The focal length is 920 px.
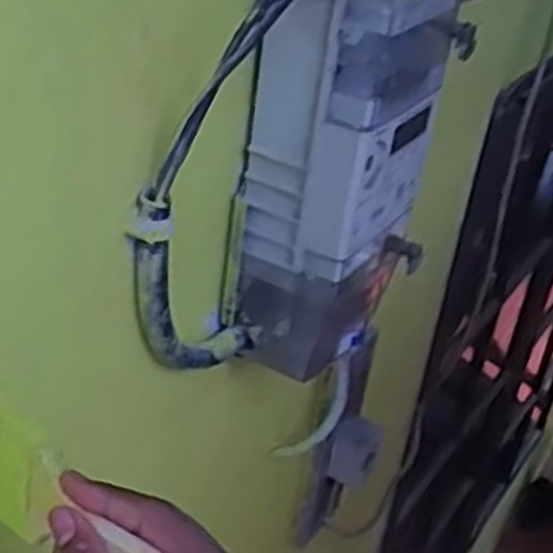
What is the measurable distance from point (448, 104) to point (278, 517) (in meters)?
0.582

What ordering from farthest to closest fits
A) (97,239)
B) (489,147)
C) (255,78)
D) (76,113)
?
(489,147)
(255,78)
(97,239)
(76,113)

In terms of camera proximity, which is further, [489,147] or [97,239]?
[489,147]

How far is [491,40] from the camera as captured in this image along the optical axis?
3.992ft

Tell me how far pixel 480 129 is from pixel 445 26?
623mm

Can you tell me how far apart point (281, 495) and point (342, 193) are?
1.748 ft

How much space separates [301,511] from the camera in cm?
109.9

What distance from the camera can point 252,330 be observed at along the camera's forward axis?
71.4cm

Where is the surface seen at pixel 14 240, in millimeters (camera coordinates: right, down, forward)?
(-140, -19, 484)

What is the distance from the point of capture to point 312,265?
66.3cm

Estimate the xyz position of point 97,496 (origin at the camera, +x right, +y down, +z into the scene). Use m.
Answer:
(-0.081, 0.100, 0.410)

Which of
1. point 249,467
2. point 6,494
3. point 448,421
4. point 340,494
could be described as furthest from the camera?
point 448,421

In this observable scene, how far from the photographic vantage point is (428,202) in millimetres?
1302

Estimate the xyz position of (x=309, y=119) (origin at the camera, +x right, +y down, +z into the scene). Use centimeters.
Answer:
(2.1, -10.3, 61.7)

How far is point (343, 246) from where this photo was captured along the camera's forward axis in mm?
652

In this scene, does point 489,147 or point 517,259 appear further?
point 517,259

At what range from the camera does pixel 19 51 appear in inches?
17.37

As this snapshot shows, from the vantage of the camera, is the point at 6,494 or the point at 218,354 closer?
the point at 6,494

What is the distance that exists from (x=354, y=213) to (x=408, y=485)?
1.347m

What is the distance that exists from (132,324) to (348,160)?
0.178 metres

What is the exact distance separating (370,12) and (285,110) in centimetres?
8.7

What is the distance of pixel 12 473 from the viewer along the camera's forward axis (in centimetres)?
43.5

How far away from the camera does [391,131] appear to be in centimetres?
63.6
